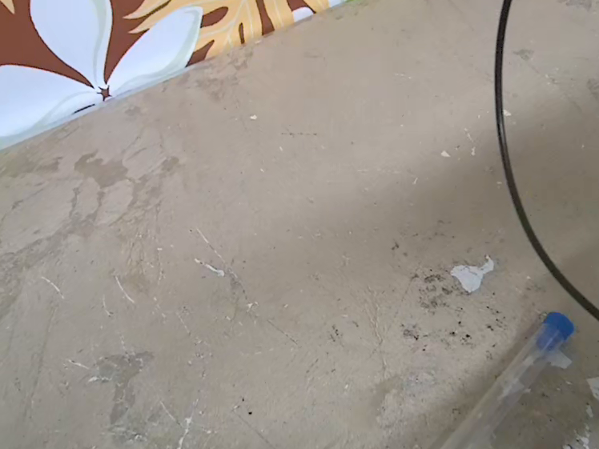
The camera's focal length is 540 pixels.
How far away does point (76, 134) sit from the point where this was shot? No need to be exact. 19 in
Camera-to-point (502, 354) range? No need to be exact. 12 in
Point (138, 182) — depth? No need to be exact. 17 in
Work out how far point (26, 401) is from the camera's viewpoint. No need to be exact. 13 in
depth of point (550, 32)
No need to be exact. 20 in
Camera distance of point (373, 24)? No need to be exact. 22 in
